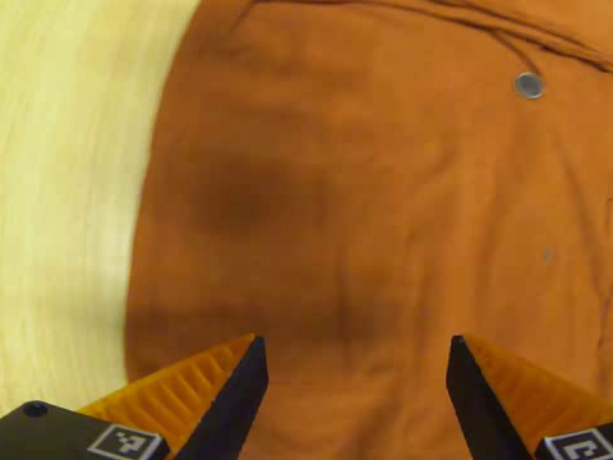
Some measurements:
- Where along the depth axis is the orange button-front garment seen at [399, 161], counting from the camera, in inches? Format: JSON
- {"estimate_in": 8.6}
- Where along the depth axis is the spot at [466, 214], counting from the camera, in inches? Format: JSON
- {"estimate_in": 8.9}
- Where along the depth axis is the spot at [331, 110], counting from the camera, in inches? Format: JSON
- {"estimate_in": 8.3}
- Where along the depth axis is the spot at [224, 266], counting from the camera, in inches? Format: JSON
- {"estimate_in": 8.0}
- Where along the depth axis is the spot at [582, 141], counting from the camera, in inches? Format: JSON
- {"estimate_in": 9.6}
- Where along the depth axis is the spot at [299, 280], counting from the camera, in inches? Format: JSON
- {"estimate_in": 8.2}
